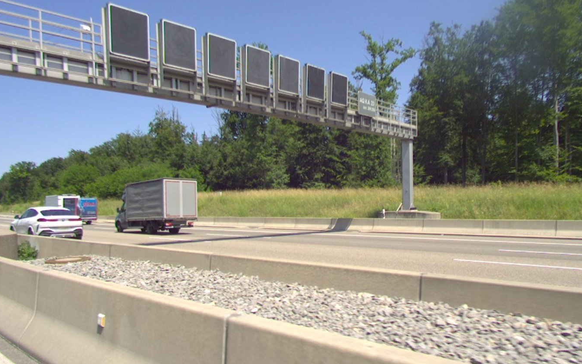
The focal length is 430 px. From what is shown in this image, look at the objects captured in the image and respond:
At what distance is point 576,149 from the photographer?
176 feet

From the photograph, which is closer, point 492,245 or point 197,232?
point 492,245

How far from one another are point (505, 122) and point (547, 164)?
775 cm

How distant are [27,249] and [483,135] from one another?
56829 mm

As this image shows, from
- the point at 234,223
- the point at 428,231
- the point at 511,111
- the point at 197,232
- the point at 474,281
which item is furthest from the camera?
the point at 511,111

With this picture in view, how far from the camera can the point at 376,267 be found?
35.2ft

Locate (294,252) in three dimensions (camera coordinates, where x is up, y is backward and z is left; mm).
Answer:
(-2422, -15312, -146)

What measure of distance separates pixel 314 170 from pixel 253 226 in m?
42.3

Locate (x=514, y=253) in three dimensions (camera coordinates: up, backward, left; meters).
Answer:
(-2.26, -13.60, -7.26)

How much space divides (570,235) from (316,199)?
24.2 meters

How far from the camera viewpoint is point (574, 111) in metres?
52.2

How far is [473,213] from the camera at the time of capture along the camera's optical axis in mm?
26945

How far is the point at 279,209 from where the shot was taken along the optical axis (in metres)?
39.8

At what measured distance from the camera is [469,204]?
28676mm

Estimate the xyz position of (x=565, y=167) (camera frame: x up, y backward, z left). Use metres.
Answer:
(1.84, -52.31, -34.17)

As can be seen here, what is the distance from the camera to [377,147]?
54.1 meters

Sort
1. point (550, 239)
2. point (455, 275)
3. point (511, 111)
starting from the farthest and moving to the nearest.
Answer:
point (511, 111), point (550, 239), point (455, 275)

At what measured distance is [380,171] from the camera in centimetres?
5370

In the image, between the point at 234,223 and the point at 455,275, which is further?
the point at 234,223

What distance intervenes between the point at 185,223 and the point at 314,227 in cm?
947

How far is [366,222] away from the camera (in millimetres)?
27794

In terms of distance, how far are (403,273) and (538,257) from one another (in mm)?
5311

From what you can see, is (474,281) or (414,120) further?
(414,120)
